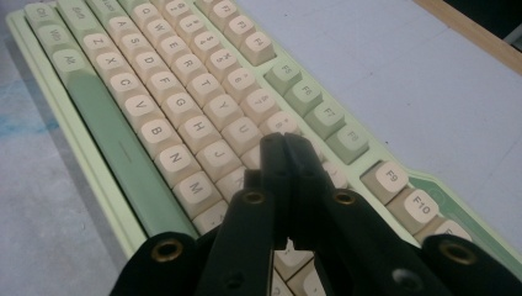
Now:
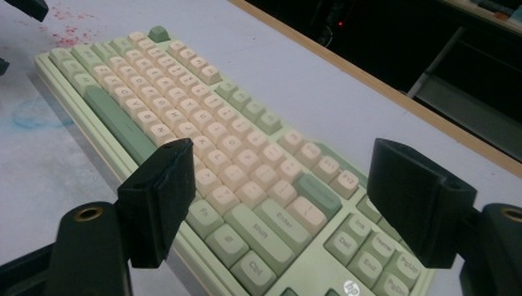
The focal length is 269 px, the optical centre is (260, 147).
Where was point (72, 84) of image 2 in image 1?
[53, 66]
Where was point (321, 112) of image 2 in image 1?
[418, 102]
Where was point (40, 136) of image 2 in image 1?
[12, 148]
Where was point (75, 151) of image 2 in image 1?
[59, 174]
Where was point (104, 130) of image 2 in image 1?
[92, 152]
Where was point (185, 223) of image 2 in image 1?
out of view
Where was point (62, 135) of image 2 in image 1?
[43, 146]
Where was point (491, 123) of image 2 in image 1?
out of view
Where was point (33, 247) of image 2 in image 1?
out of view
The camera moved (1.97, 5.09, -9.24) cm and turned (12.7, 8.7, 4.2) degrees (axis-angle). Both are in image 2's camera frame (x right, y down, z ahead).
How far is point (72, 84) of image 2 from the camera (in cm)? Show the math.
In image 1: (53, 66)
Lens distortion: small
With the camera's turn undone = (53, 66) rotated by (-12.7, -8.7, -4.2) degrees = (-15, 139)
Parallax in x = -15 - 72 = -87 px
Pixels from centre = -15 - 260 = -275 px
Depth = (focal length × move right - pixels from centre × move ahead) / parallax = (269 × 1.97 - (-275) × (-9.24)) / (-87) = (529.93 - 2541) / (-87) = -2011.07 / (-87) = 23.1 cm
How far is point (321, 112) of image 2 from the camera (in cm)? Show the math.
In image 1: (418, 102)
Lens distortion: small
With the camera's turn undone = (418, 102) rotated by (-12.7, -8.7, -4.2) degrees = (364, 154)
Parallax in x = 364 - 321 = 43 px
Pixels from centre = 364 - 260 = 104 px
Depth = (focal length × move right - pixels from centre × move ahead) / parallax = (269 × 1.97 - 104 × (-9.24)) / 43 = (529.93 - (-960.96)) / 43 = 1490.89 / 43 = 34.7 cm
